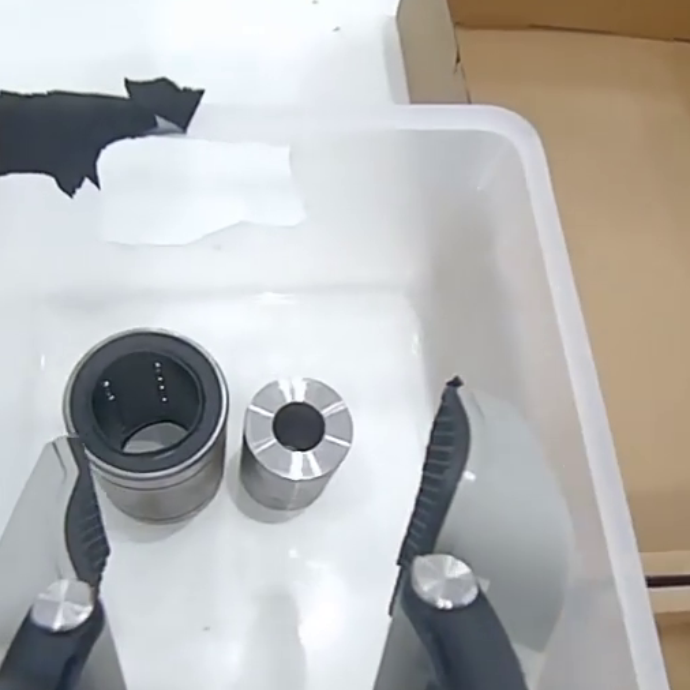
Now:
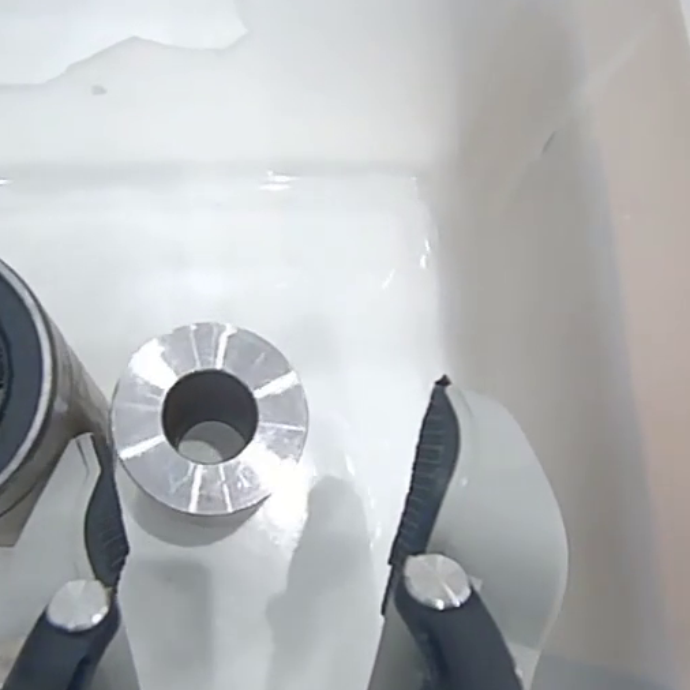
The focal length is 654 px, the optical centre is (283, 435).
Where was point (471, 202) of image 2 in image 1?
[441, 307]
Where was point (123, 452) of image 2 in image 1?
[250, 446]
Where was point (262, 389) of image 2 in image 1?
[326, 410]
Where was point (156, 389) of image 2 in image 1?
[268, 413]
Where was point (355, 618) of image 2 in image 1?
[379, 569]
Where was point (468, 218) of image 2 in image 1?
[439, 317]
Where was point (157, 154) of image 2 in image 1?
[244, 281]
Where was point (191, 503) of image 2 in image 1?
[293, 474]
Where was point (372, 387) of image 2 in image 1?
[384, 423]
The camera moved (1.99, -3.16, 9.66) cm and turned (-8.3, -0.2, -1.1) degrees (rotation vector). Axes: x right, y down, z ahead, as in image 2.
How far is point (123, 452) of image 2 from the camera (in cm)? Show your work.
In image 1: (250, 446)
Lens distortion: small
Corrected for the turn = (250, 446) rotated by (8.3, 0.2, 1.1) degrees = (253, 350)
Shift in x = 253 - 123 = 130 px
Pixels from centre = 253 - 283 = -30 px
Depth = (focal length × move right - pixels from centre × move ahead) / shift = (654 × 1.99 - (-30) × 9.66) / 130 = (1301.46 - (-289.8)) / 130 = 1591.26 / 130 = 12.2 cm
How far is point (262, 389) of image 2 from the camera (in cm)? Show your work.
In image 1: (326, 410)
Lens distortion: small
Corrected for the turn = (326, 410) rotated by (8.3, 0.2, 1.1) degrees = (330, 315)
Shift in y = 315 - 389 = -74 px
Pixels from centre = 315 - 435 = -120 px
Depth = (focal length × move down - pixels from centre × move ahead) / shift = (654 × (-3.16) - (-120) × 9.66) / (-74) = (-2066.64 - (-1159.2)) / (-74) = -907.44 / (-74) = 12.3 cm
